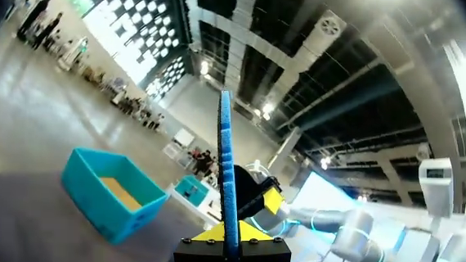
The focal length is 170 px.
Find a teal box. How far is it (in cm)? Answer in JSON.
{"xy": [189, 187], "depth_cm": 158.7}
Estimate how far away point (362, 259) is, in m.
0.407
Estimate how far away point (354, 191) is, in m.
6.415
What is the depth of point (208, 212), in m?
1.689
